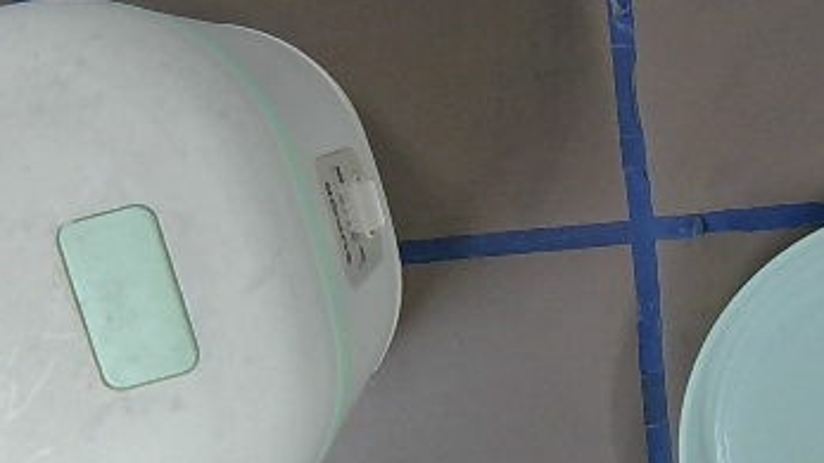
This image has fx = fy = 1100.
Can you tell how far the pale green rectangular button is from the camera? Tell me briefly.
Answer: Along the camera's viewing axis, the pale green rectangular button is 27.8 cm out.
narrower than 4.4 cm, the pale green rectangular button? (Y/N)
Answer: Y.
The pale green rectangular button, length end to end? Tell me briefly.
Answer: At full length, the pale green rectangular button measures close to 4.5 cm.
